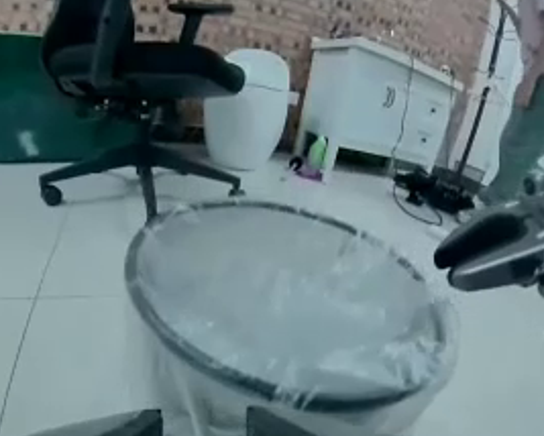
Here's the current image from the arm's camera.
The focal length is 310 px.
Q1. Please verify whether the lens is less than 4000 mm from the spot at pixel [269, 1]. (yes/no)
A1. Yes

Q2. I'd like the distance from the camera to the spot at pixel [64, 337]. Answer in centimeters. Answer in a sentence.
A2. The camera is separated from the spot at pixel [64, 337] by 39.5 cm.

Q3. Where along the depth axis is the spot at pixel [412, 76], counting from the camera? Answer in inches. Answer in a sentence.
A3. The range from the camera to the spot at pixel [412, 76] is 76.7 in.

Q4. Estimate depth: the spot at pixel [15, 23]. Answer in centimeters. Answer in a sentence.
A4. From the lens, the spot at pixel [15, 23] is about 127.7 cm away.

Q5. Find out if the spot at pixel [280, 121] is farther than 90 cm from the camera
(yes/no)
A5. Yes

